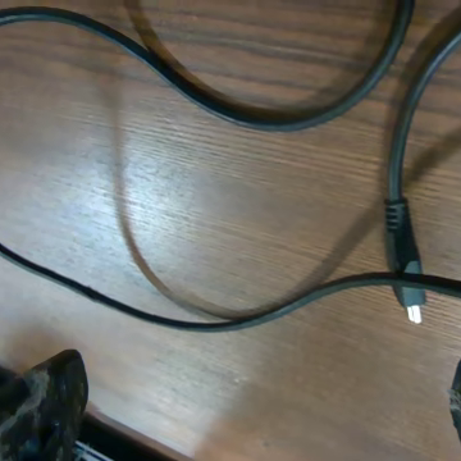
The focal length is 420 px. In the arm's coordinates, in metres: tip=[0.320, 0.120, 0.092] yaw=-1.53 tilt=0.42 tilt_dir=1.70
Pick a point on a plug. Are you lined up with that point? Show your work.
Plug: at (400, 238)
Spot straight below the gripper: (372, 211)
Gap right in the picture ≈ 0.015 m
Gap up in the picture ≈ -0.005 m
Picture right, in the arm's axes = (cos(yaw), sin(yaw)) = (cos(-1.53), sin(-1.53)) = (0.041, -0.999)
Picture up, in the arm's axes = (-sin(yaw), cos(yaw)) = (0.999, 0.041)
Move = gap right × picture right + gap up × picture up = 0.015 × (0.041, -0.999) + (-0.005) × (0.999, 0.041) = (-0.004, -0.015) m
Target = tip + move = (0.320, 0.120) + (-0.004, -0.015) = (0.316, 0.105) m
Distance to move = √((-0.004)² + (-0.015)²) = 0.016 m
Lined up (within 0.02 m)? 0.016 < 0.02, so yes
